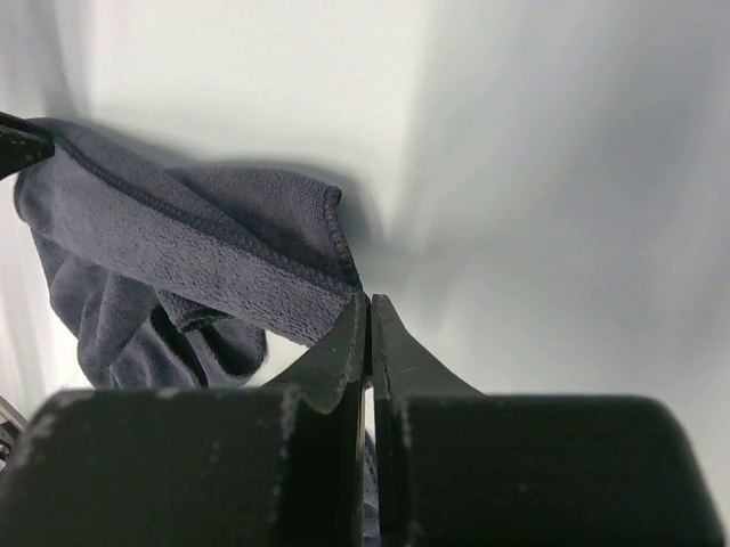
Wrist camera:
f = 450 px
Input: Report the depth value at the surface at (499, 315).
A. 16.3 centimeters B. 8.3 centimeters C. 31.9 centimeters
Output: A. 16.3 centimeters
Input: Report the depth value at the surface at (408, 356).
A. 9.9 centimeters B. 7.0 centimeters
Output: A. 9.9 centimeters
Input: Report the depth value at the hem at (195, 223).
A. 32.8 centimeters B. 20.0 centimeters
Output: B. 20.0 centimeters
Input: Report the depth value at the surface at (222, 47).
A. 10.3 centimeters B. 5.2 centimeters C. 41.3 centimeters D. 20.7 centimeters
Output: D. 20.7 centimeters
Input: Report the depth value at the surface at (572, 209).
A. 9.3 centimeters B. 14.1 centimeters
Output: B. 14.1 centimeters
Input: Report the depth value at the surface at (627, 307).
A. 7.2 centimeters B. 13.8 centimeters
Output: B. 13.8 centimeters
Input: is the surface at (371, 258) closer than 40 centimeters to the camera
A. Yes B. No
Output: A. Yes
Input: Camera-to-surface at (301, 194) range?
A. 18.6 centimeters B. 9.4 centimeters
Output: A. 18.6 centimeters
